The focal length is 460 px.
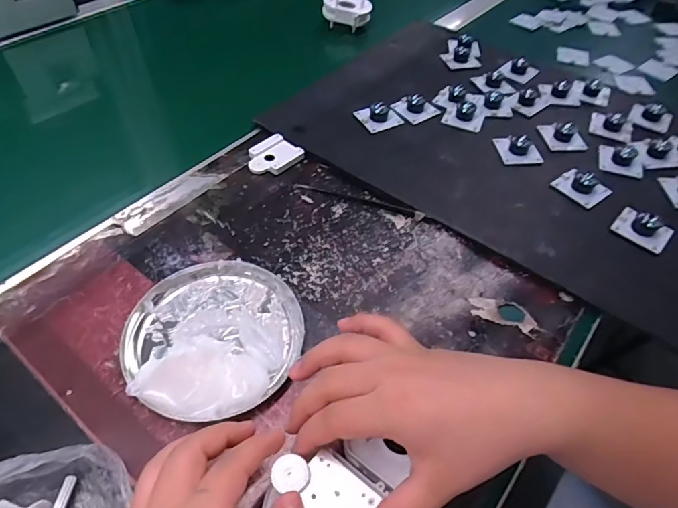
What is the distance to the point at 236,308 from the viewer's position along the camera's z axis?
0.363 metres

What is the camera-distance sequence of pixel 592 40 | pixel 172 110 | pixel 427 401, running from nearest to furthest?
1. pixel 427 401
2. pixel 592 40
3. pixel 172 110

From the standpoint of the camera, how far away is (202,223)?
41.9 cm

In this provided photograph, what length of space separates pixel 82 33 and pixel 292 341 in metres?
0.653

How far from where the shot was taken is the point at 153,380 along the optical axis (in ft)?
0.989

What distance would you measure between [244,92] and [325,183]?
0.409m

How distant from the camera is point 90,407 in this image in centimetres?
30.8

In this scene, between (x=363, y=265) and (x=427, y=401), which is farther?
(x=363, y=265)

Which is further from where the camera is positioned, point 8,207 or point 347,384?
point 8,207

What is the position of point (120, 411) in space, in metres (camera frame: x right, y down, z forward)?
(-0.147, 0.107, 0.307)

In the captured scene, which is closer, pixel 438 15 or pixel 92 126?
pixel 438 15

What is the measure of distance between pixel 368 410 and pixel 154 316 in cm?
19.9

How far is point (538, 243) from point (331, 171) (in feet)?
0.691

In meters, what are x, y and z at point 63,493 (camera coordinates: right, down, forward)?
(-0.163, 0.141, 0.269)

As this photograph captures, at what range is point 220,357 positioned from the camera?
317mm

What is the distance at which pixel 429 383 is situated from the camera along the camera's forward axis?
0.231m

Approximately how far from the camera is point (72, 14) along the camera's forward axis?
678mm

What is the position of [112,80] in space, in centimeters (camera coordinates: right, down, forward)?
(-42.6, -32.7, 85.6)

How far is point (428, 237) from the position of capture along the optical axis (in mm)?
418

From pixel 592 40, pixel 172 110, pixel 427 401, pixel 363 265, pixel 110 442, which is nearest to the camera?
pixel 427 401

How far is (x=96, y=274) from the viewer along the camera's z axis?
14.93 inches

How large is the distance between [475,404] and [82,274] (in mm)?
325

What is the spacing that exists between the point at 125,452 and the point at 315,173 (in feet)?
0.980
